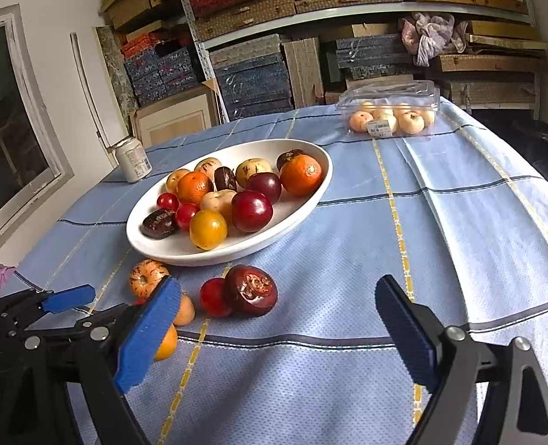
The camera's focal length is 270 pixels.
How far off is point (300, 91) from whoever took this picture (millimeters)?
roughly 1273 mm

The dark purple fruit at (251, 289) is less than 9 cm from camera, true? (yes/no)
no

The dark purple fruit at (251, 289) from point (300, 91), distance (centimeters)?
roughly 132.4 cm

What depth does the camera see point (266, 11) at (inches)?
roughly 38.9 in

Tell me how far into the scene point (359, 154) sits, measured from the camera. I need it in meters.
roughly 0.364 m

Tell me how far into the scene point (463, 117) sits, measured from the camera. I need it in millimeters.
roughly 369 mm

